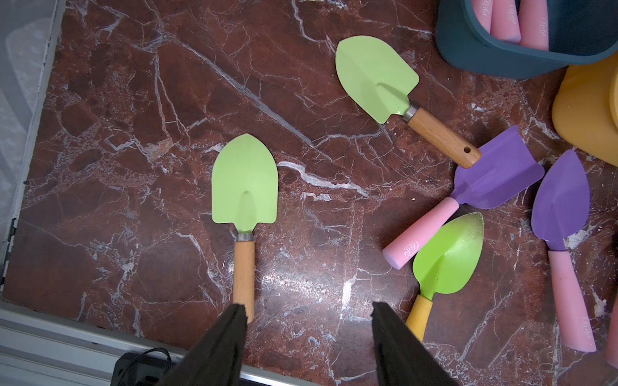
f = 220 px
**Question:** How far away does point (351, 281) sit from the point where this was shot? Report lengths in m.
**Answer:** Close to 0.266 meters.

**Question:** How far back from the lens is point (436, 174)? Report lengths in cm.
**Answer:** Looks like 26.5 centimeters.

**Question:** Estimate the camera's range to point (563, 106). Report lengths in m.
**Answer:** It's 0.247 meters away.

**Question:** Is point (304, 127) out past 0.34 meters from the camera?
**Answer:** No.

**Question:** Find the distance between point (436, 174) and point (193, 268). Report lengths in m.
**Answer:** About 0.311 meters, straight-line.

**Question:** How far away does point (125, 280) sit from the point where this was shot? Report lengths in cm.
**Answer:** 25.5 centimeters from the camera.

